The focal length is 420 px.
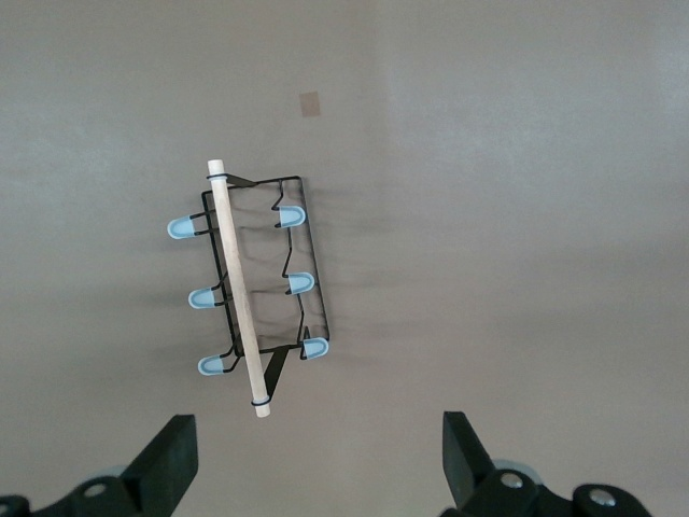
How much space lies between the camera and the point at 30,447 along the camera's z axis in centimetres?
58.8

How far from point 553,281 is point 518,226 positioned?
9.4cm

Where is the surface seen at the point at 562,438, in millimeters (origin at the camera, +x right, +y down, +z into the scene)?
(318, 260, 613)

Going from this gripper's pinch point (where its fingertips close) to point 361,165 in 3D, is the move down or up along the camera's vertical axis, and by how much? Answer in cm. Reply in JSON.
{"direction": "up", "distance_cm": 19.0}

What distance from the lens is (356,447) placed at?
1.982 feet

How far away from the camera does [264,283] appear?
564mm

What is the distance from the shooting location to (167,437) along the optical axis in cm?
13.1

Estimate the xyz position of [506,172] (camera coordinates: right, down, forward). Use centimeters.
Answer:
(21.1, -12.0, 55.3)

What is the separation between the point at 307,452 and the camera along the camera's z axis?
0.603 metres

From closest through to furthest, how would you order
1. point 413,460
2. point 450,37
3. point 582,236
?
point 450,37 < point 582,236 < point 413,460

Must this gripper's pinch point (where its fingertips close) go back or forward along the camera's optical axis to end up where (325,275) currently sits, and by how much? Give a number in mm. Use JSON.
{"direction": "forward", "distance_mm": 401}

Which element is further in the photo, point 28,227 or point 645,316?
point 645,316

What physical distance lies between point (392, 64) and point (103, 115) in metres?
0.372

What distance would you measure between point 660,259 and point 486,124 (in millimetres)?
312

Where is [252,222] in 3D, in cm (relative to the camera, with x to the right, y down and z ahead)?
(-12.6, -5.4, 55.2)

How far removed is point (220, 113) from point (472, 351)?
0.466 metres

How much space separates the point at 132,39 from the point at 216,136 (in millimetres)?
153

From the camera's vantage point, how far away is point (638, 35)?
53.2 centimetres

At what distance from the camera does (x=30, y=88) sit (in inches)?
20.38

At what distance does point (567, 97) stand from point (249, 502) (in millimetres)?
719

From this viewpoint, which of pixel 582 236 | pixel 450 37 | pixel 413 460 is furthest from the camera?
pixel 413 460

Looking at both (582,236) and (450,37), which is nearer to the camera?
(450,37)

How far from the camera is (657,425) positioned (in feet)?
2.018

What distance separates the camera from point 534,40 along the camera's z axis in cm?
52.9

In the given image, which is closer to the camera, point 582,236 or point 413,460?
point 582,236

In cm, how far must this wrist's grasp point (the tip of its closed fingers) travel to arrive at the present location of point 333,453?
49.0

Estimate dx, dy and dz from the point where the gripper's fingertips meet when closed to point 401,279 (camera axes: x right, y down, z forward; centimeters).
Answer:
(8.3, -4.0, 40.5)
